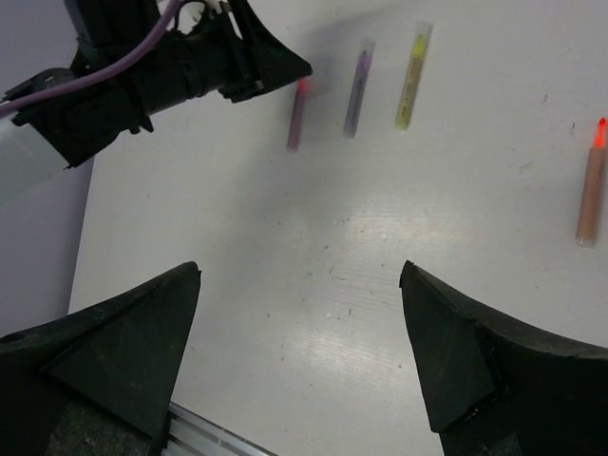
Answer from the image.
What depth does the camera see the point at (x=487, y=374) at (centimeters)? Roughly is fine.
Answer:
Maybe 8 centimeters.
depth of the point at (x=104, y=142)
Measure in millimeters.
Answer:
Somewhere near 344 millimeters.
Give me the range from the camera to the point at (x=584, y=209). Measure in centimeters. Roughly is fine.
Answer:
Approximately 30 centimeters.
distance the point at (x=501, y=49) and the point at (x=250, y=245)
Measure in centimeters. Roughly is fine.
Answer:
It's about 36 centimeters.
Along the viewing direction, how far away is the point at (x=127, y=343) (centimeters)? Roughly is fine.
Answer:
The camera is 9 centimeters from the point at (x=127, y=343).
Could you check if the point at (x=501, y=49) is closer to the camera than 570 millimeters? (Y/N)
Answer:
Y
